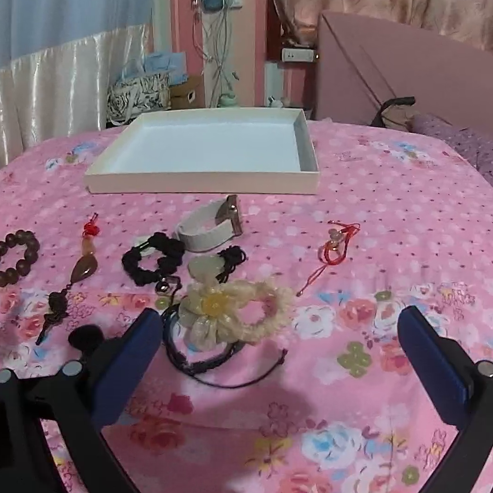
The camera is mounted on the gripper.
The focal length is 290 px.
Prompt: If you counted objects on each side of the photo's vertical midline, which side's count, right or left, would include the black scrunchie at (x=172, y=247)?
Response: Left.

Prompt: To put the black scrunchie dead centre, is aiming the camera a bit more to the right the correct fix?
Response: No.

